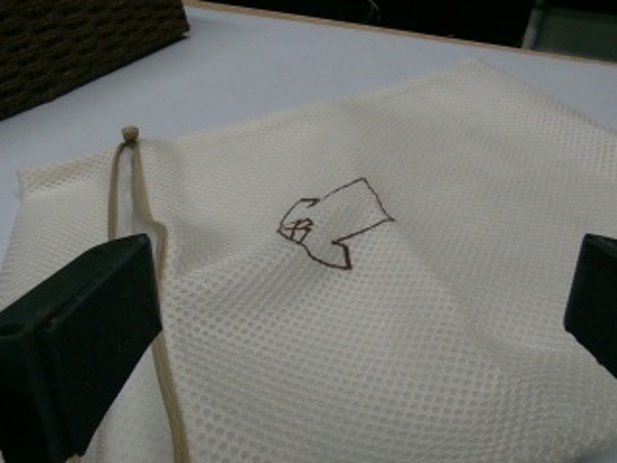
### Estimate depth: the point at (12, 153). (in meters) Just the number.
0.318

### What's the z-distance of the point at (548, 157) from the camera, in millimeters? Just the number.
263

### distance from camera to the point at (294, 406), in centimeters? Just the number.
15.6

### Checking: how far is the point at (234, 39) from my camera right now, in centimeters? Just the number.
47.2

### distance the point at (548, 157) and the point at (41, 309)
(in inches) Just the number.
11.2

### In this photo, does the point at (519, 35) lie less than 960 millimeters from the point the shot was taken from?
no

